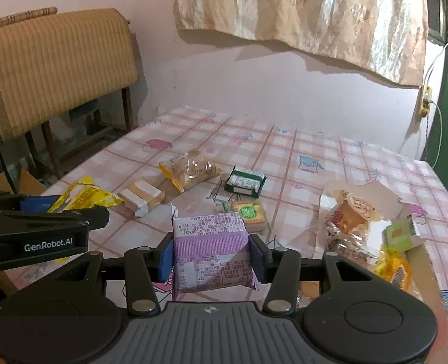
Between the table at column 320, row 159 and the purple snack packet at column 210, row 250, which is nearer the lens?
The purple snack packet.

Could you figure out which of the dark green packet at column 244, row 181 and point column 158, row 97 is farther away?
Point column 158, row 97.

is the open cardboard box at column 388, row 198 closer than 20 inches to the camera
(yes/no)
Yes.

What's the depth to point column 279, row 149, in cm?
Approximately 50.4 centimetres.

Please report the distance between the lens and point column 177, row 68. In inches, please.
Approximately 42.6 inches.

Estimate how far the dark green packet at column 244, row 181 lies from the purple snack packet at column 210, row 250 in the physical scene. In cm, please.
Approximately 24.6 centimetres.

